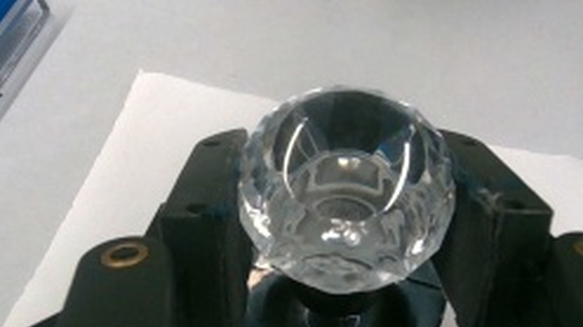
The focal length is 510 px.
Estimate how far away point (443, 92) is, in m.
0.170
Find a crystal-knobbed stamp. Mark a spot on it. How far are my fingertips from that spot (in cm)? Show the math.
Where the fingertips would meet: pixel (333, 185), depth: about 10.8 cm
Crystal-knobbed stamp: pixel (346, 201), depth: about 8.0 cm
Ahead = object depth - fingertip depth = 8.0 - 10.8 = -2.8 cm
Right of the fingertips: about 0.1 cm
Down from the fingertips: about 0.4 cm
Straight-line distance = sqrt(ahead^2 + right^2 + down^2) = sqrt((-2.8)^2 + 0.1^2 + 0.4^2) = 2.8 cm
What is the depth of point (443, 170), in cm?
8.4
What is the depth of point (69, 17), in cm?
18.4
